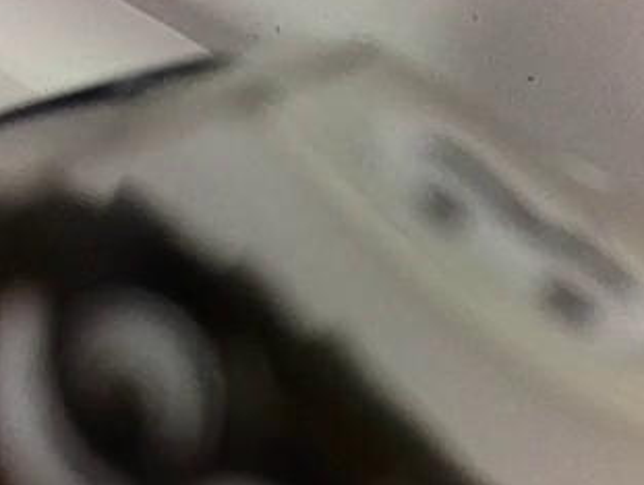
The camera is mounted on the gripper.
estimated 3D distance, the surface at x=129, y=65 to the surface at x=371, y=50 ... 5.0 cm
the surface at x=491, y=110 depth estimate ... 14.6 cm
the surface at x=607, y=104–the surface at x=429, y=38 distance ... 4.0 cm
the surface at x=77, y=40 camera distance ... 13.0 cm
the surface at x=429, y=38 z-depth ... 14.6 cm
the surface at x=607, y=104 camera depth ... 14.3 cm
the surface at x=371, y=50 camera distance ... 14.8 cm
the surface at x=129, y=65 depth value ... 13.0 cm
